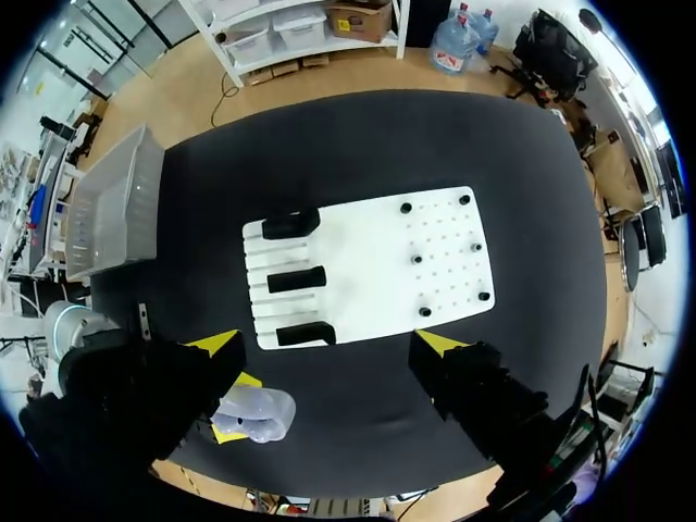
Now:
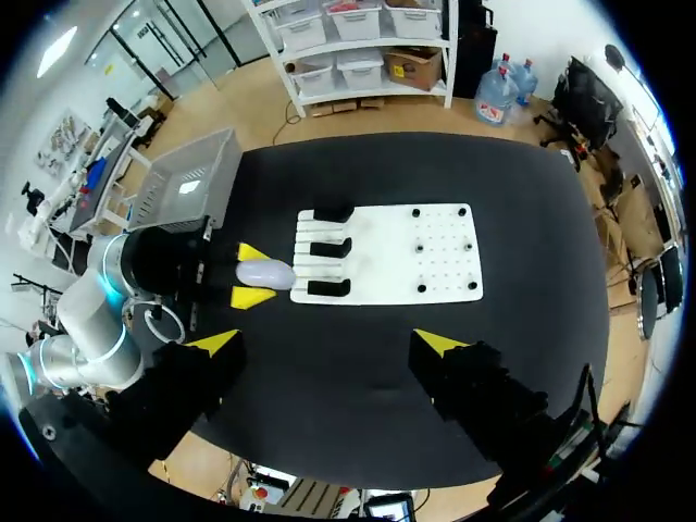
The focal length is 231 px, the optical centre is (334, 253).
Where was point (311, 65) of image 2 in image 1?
[244, 31]
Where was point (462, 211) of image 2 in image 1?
[464, 198]
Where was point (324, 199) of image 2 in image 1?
[277, 203]
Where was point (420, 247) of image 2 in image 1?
[417, 256]
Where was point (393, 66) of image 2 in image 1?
[337, 21]
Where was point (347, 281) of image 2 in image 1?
[327, 324]
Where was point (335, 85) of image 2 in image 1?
[273, 48]
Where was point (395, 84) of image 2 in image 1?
[340, 39]
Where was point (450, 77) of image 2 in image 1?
[402, 27]
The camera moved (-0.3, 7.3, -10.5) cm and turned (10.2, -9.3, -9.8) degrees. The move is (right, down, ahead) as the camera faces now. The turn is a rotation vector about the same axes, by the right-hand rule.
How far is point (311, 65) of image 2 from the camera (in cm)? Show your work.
Same point in image 1: (244, 31)
Lens distortion: too large to triangulate
Depth by eye ≈ 120.7 cm
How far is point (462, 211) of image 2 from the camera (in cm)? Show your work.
Same point in image 1: (464, 198)
Lens distortion: too large to triangulate
Depth by eye ≈ 32.4 cm
